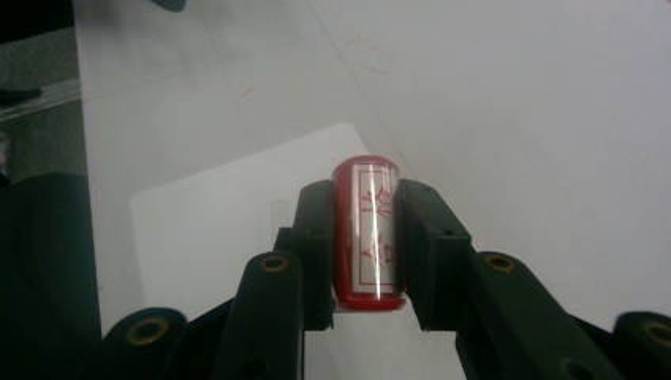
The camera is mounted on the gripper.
Operator: In terms of distance to the camera, which is greater: the point at (x=360, y=187) or the point at (x=193, y=217)?
Robot: point at (x=193, y=217)
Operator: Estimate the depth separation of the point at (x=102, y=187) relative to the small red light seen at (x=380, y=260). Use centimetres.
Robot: Not in this picture
